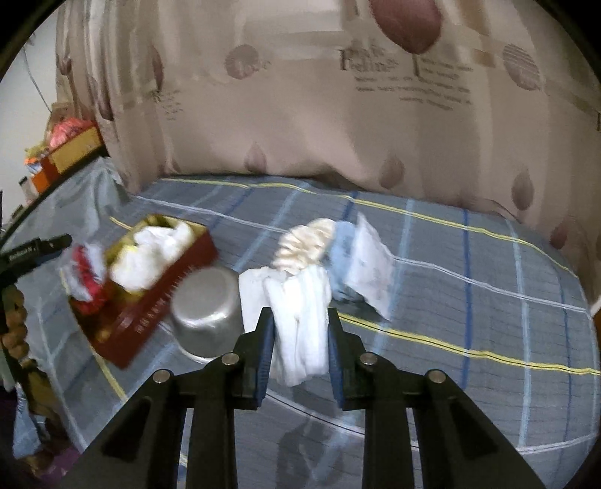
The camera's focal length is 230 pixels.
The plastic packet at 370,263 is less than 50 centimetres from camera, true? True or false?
true

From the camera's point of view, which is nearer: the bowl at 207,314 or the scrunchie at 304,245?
the bowl

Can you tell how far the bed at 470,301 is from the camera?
~23.0 centimetres

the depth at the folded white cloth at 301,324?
~12.2 centimetres

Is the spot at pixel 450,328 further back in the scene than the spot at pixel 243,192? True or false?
false

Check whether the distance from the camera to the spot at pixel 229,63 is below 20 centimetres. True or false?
false

